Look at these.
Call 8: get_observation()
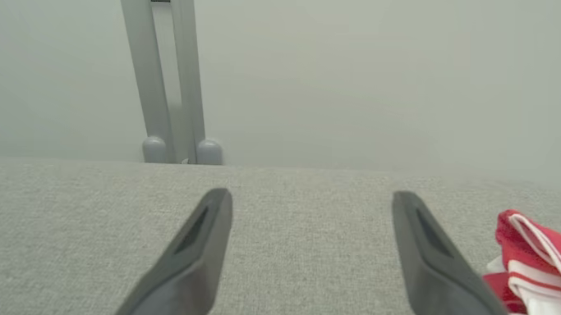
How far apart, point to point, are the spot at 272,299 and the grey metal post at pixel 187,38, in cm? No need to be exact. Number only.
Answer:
45
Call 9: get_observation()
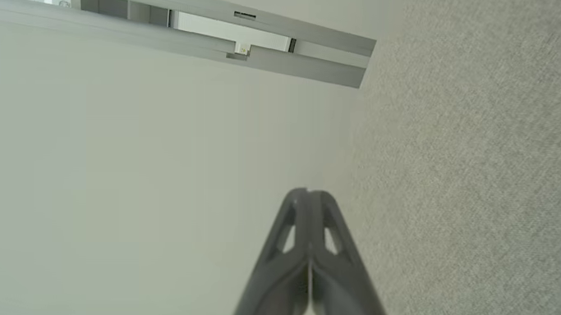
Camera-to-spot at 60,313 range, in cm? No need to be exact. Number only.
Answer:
105
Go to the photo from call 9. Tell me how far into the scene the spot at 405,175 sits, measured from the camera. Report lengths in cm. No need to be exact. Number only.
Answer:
27
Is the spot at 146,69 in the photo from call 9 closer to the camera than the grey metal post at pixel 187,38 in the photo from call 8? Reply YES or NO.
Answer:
NO
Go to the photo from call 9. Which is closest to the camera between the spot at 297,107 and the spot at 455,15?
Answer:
spot at 455,15
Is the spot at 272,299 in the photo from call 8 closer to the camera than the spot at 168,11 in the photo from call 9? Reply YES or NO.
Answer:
YES
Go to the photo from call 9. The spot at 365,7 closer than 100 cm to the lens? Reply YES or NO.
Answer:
YES
